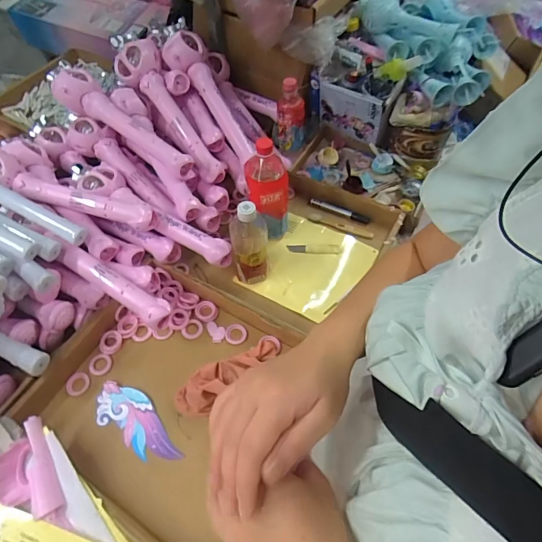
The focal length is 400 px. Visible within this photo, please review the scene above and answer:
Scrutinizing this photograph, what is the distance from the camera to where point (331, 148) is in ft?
3.042

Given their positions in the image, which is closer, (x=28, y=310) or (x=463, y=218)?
(x=463, y=218)

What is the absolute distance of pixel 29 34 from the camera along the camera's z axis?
1156 mm

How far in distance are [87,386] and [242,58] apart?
757 mm

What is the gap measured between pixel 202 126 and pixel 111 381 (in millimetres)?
528

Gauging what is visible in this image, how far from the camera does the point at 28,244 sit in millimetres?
586

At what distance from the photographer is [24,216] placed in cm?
64.2

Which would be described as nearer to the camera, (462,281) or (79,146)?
(462,281)

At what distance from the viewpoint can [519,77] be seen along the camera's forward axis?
3.296ft

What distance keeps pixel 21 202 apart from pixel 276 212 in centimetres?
44.5

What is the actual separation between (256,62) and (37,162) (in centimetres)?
51.3

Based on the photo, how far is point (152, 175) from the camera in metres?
0.832

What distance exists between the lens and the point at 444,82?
849 mm

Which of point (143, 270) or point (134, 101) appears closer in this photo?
point (143, 270)

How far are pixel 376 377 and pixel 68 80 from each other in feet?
2.506

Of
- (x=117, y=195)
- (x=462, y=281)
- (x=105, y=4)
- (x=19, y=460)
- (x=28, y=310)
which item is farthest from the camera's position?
(x=105, y=4)

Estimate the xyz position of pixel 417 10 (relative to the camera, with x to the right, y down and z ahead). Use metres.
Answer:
(0.391, -0.696, 1.043)

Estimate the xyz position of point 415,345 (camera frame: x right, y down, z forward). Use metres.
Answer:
(0.084, 0.043, 0.241)

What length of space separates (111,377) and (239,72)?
745 millimetres

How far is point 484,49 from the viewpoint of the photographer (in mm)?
885

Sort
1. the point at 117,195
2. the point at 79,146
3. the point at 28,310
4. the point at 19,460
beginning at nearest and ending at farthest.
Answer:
the point at 19,460, the point at 28,310, the point at 117,195, the point at 79,146

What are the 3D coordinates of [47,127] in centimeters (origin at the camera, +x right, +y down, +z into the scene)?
(-48.3, -31.1, 81.8)

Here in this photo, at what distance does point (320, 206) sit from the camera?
2.866ft
